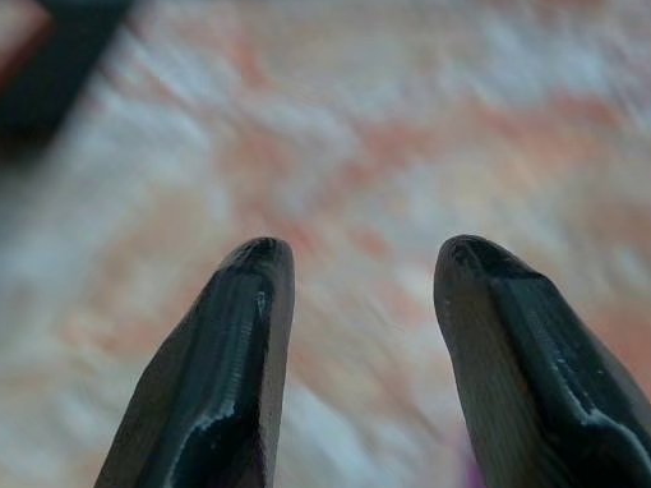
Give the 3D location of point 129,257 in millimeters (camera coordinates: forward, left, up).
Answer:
(357, 135, -9)

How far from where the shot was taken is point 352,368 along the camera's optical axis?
291 mm

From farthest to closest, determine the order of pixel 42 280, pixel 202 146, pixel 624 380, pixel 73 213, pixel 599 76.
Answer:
pixel 599 76 > pixel 202 146 > pixel 73 213 > pixel 42 280 > pixel 624 380

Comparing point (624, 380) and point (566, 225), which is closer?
point (624, 380)

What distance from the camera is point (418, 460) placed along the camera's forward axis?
0.830 ft

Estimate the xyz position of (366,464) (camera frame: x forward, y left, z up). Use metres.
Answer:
(0.253, -0.020, -0.105)

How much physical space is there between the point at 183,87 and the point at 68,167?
0.155m

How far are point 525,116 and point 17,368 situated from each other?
1.451 ft

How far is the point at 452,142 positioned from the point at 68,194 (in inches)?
12.66

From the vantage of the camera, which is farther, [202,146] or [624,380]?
[202,146]

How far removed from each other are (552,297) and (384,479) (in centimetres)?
20.4

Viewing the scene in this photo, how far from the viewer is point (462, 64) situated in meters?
0.551

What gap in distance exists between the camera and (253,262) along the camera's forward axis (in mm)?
80

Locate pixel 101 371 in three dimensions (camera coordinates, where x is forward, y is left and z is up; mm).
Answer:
(292, 125, -70)

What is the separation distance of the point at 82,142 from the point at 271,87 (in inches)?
7.42

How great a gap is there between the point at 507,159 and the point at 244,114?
0.794ft

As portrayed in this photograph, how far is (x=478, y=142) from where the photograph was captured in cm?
44.8

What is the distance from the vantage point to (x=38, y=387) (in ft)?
0.938

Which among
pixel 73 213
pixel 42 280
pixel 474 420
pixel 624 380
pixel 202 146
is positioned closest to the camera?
pixel 624 380

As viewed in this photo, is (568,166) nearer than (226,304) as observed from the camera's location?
No

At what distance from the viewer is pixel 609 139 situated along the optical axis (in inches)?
17.56

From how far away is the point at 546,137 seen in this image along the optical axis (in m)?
0.451

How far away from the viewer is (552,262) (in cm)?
34.9
